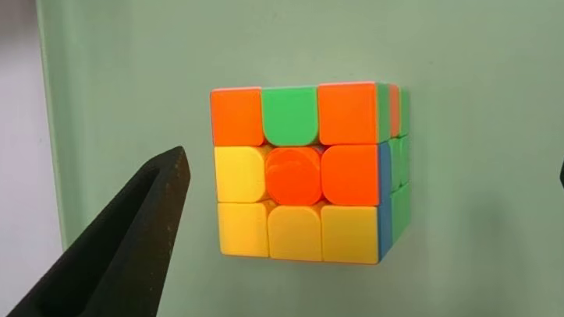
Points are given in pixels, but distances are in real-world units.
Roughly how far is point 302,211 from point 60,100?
15.6cm

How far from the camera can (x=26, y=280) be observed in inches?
11.67

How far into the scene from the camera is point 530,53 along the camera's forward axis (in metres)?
0.178

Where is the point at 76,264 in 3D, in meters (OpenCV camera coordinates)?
(-0.035, 0.018, 0.089)

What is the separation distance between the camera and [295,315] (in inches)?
8.90

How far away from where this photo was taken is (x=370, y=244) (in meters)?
0.151

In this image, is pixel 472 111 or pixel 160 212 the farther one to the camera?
pixel 472 111

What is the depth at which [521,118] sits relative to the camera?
0.181 metres

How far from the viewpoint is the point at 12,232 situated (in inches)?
11.65

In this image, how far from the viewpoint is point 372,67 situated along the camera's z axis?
0.660 feet

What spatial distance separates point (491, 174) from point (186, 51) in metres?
0.142

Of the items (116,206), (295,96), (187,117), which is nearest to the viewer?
(116,206)

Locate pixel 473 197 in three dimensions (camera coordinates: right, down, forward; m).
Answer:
(0.076, 0.015, 0.191)

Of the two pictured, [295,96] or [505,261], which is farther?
[505,261]

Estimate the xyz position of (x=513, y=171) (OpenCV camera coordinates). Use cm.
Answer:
(8.9, 0.5, 18.4)

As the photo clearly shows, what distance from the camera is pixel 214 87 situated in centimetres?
23.0

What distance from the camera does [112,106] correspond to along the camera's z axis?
25.3 cm

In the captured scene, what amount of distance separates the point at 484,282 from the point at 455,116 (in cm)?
6.7

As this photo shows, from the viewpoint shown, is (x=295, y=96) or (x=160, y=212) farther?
(x=295, y=96)

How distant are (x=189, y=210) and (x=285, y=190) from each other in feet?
0.309

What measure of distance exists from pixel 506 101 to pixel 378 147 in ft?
0.221

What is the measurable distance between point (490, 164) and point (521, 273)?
0.045 meters

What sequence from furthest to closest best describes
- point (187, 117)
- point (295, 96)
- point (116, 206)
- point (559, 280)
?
point (187, 117) > point (559, 280) > point (295, 96) > point (116, 206)
